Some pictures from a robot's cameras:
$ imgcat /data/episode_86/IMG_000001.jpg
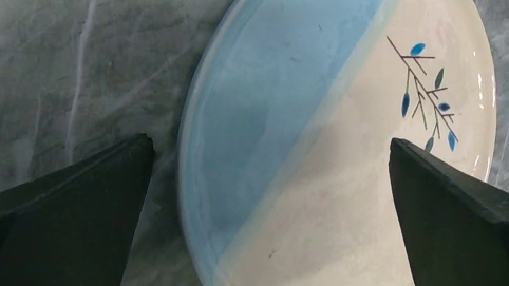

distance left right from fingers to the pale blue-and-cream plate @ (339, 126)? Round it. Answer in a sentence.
I need to move sideways to line up with the pale blue-and-cream plate @ (339, 126), and the move is 0.03 m right.
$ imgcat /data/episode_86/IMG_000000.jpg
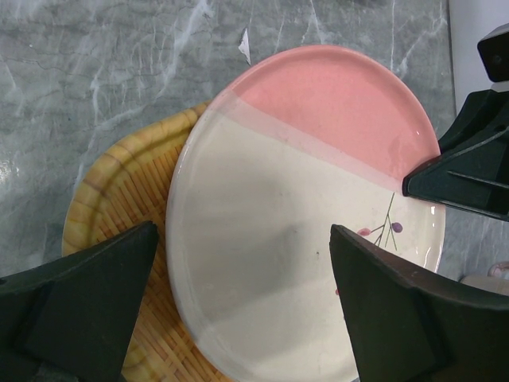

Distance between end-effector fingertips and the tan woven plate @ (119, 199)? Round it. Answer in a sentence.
The gap from the gripper tips to the tan woven plate @ (119, 199) is around 0.06 m.
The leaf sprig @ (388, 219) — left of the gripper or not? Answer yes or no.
No
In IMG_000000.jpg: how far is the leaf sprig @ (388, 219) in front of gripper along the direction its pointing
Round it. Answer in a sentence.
Depth-wise, along the approach, the leaf sprig @ (388, 219) lies in front of the fingers by 0.05 m.
